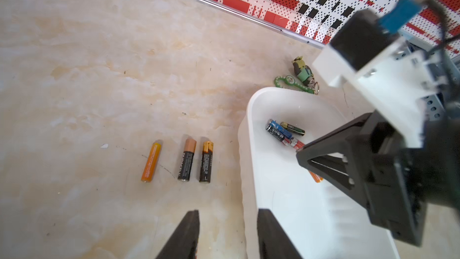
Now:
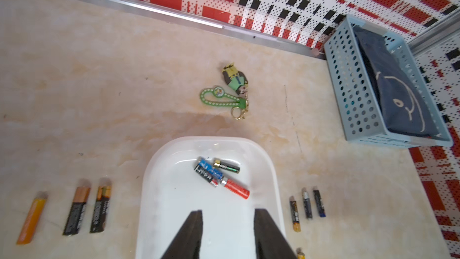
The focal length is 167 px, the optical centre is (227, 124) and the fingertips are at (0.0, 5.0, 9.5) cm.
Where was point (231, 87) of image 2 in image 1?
[299, 78]
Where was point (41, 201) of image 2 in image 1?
[159, 146]
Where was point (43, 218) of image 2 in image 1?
[159, 162]
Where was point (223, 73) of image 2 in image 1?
[293, 64]
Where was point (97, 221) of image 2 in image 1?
[207, 171]
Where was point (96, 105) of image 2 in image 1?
[193, 75]
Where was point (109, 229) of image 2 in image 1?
[212, 184]
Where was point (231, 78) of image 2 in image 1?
[301, 69]
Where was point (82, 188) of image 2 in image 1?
[191, 140]
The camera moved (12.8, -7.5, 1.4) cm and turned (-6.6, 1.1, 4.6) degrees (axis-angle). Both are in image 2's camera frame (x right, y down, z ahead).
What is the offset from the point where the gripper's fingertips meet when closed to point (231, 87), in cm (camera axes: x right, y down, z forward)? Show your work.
Match in image 1: (299, 78)
Lens distortion: small
With the camera's turn undone = (299, 78) rotated by (6.6, -1.1, -4.6) degrees = (293, 51)
Shift in x = 293 - 231 = 62 px
Pixels from centre = 293 - 227 = 66 px
Depth = (focal length * move right - pixels from centre * move ahead) / shift = (167 * 12.8 - 66 * 1.4) / 62 = (2137.6 - 92.4) / 62 = 2045.2 / 62 = 33.0 cm
Right of the camera ~ 0.9 cm
Down from the camera ~ -6.8 cm
From the fingertips = (right, down, depth) - fingertips = (0.9, -6.8, 33.0) - (0.0, 5.0, 9.5) = (0.9, -11.8, 23.5) cm
Is that point where the fingertips would close? no
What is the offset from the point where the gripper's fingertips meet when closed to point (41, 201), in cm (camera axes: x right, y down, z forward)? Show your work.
Match in image 1: (159, 146)
Lens distortion: small
With the camera's turn undone = (159, 146) rotated by (6.6, -1.1, -4.6) degrees = (157, 132)
Shift in x = 157 - 41 = 116 px
Pixels from centre = 157 - 227 = -70 px
Depth = (focal length * move right - pixels from centre * move ahead) / shift = (167 * 12.8 - (-70) * 1.4) / 116 = (2137.6 - (-98)) / 116 = 2235.6 / 116 = 19.3 cm
Right of the camera ~ -21.6 cm
Down from the camera ~ 8.4 cm
From the fingertips = (right, down, depth) - fingertips = (-21.6, 8.4, 19.3) - (0.0, 5.0, 9.5) = (-21.6, 3.4, 9.8) cm
Is that point where the fingertips would close? no
